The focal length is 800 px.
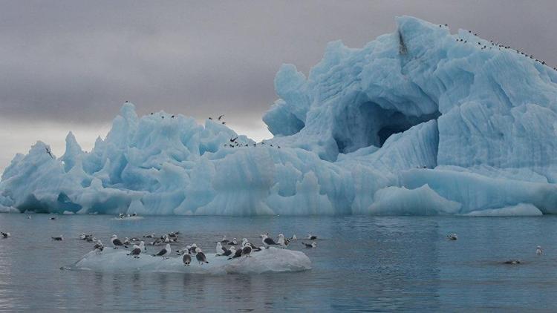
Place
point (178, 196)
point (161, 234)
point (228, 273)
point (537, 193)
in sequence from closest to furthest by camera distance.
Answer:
point (228, 273) < point (161, 234) < point (537, 193) < point (178, 196)

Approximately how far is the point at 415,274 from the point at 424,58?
4298 centimetres

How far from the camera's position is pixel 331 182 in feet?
196

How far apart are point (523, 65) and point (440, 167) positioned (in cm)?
1002

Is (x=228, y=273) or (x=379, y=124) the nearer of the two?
(x=228, y=273)

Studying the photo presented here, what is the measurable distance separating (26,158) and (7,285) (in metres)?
55.3

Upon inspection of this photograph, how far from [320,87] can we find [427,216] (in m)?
16.9

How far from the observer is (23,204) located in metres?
78.1

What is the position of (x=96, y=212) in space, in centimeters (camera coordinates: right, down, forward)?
(-1775, 546, 7812)

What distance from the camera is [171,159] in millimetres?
73750

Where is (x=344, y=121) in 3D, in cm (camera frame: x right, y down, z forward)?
(593, -315, 7162)

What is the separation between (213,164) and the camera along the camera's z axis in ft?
207

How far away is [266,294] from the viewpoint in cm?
1908

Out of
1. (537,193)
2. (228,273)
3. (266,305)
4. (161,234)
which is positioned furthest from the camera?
(537,193)

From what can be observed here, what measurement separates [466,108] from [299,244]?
2813cm

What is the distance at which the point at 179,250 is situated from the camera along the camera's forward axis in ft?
104

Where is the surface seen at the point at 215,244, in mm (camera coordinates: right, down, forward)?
(-2816, 3903, 35594)

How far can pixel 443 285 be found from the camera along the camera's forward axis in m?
20.9

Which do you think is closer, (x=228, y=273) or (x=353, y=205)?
(x=228, y=273)

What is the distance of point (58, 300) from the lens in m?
18.2

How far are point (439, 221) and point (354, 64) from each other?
20629mm

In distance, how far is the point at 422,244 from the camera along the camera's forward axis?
35156 mm

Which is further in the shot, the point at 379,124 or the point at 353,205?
the point at 379,124
